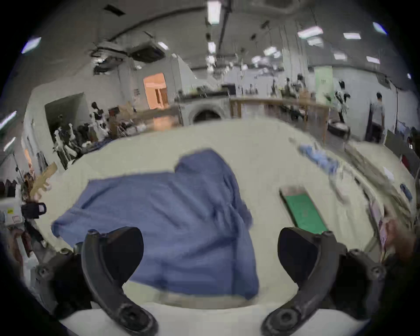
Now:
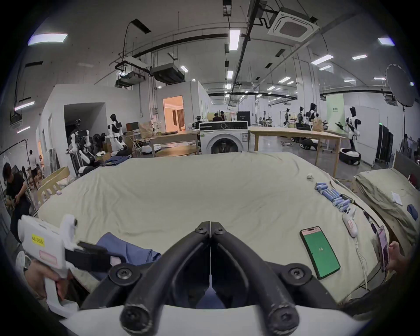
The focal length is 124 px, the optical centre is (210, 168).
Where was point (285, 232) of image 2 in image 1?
[263, 190]
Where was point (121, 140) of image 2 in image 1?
[104, 127]
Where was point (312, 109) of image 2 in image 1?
[298, 80]
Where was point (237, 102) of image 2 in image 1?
[221, 74]
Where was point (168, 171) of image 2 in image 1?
[148, 145]
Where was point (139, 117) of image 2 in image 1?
[120, 101]
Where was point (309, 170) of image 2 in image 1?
[292, 133]
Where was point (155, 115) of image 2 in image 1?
[137, 96]
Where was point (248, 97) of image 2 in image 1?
[232, 69]
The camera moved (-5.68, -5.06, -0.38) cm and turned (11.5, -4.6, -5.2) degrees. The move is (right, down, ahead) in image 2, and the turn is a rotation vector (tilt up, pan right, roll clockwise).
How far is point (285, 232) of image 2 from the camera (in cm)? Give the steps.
Same point in image 1: (263, 190)
Lens distortion: too large to triangulate
Depth by eye ≈ 27.8 cm
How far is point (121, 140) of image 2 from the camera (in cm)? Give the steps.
Same point in image 1: (104, 127)
Lens distortion: too large to triangulate
Depth by eye ≈ 320.5 cm
